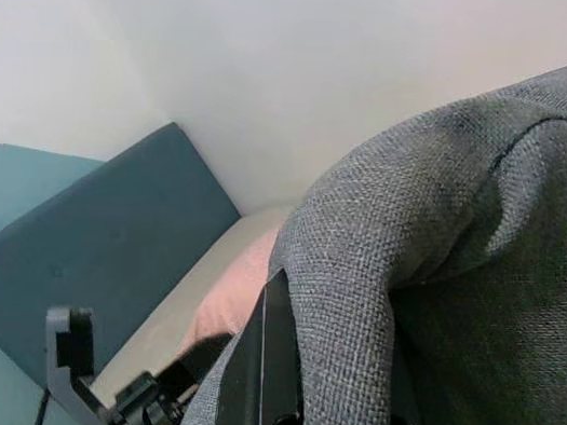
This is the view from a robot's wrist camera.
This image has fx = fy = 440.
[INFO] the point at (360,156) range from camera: 8.7 centimeters
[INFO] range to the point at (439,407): 6.8 centimeters
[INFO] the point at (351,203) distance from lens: 7.9 centimeters
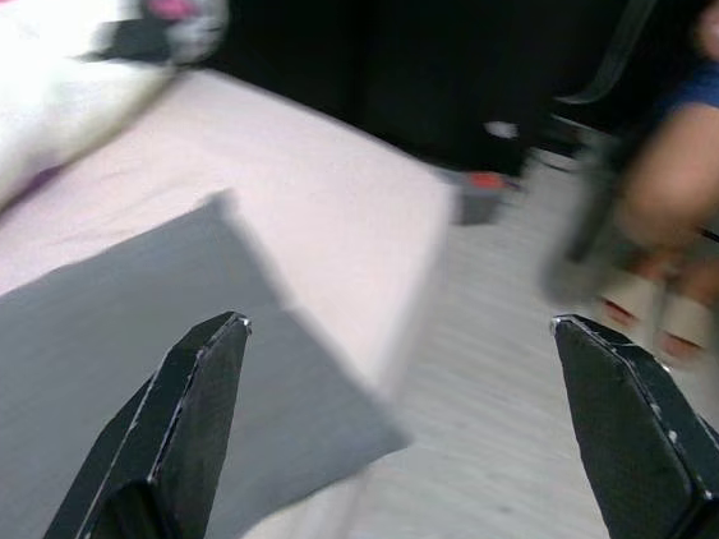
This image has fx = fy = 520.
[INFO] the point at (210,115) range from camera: 74.7 centimeters
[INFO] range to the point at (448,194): 76.9 centimeters
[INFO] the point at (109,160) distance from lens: 63.9 centimeters
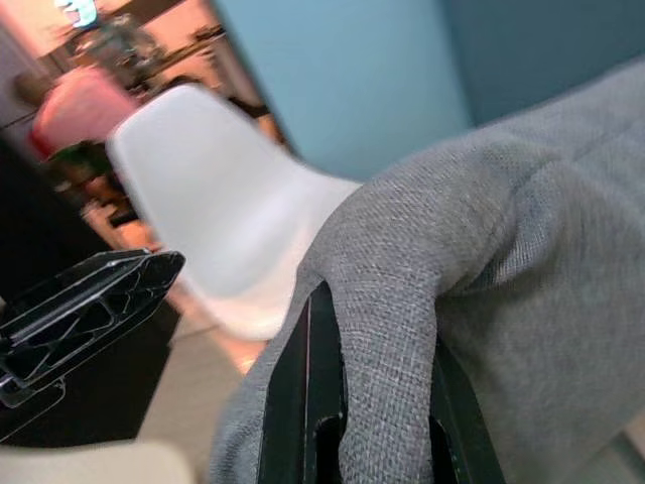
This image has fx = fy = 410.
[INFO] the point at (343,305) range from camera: 7.6 centimeters
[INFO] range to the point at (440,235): 8.0 centimeters
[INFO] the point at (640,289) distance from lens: 11.2 centimeters
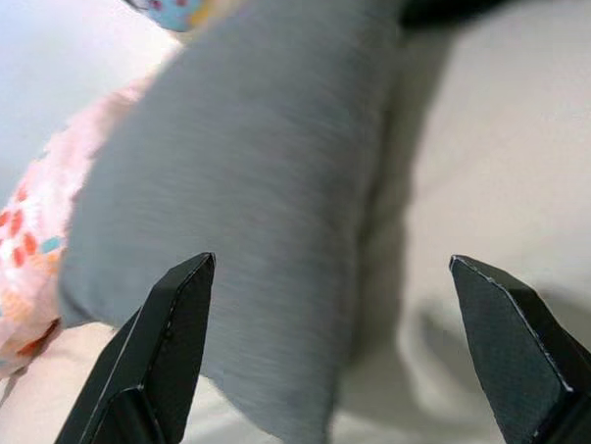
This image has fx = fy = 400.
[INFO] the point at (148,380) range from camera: 6.9 centimeters
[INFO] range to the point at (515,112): 18.1 centimeters
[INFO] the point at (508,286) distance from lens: 8.8 centimeters
